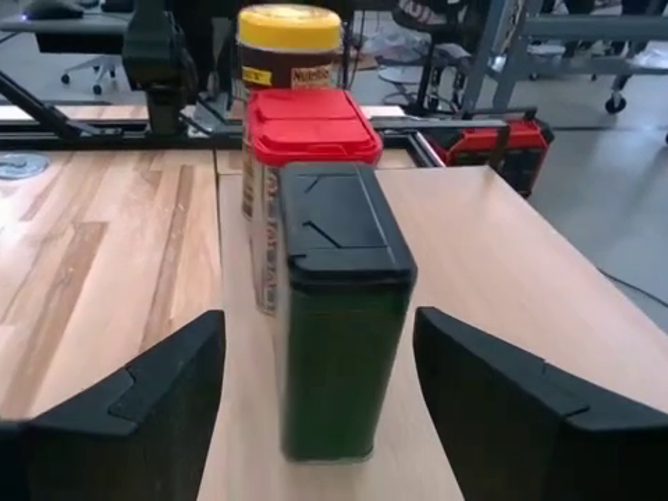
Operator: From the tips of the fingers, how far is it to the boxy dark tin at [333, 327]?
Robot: about 4 mm
